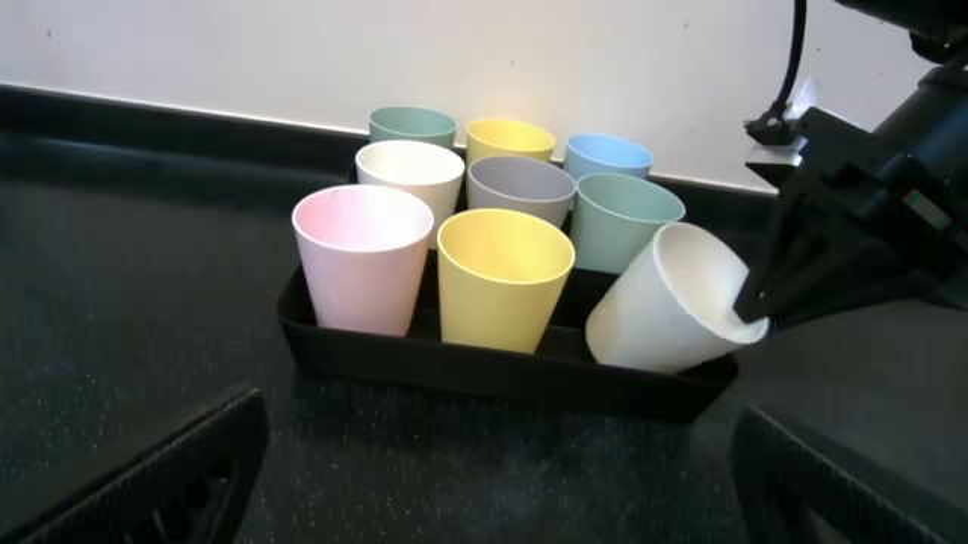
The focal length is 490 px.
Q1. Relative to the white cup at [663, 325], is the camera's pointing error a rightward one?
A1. No

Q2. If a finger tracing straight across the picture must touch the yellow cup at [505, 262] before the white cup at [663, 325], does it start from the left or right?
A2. Left

